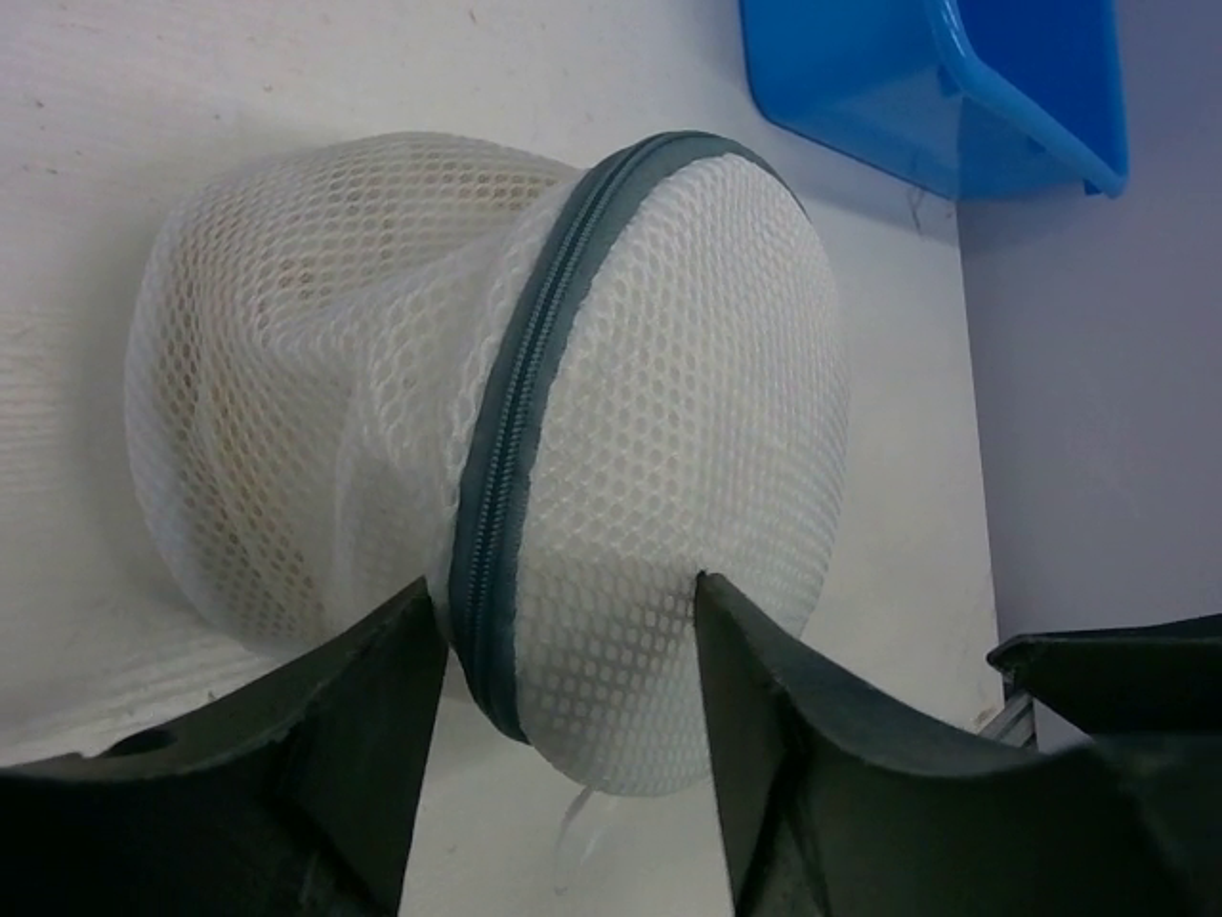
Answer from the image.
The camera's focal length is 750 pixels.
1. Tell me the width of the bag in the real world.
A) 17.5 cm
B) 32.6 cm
A) 17.5 cm
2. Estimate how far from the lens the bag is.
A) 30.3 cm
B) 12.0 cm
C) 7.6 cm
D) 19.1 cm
B) 12.0 cm
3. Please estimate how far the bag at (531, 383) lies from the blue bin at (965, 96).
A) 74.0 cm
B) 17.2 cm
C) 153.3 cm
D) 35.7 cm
D) 35.7 cm
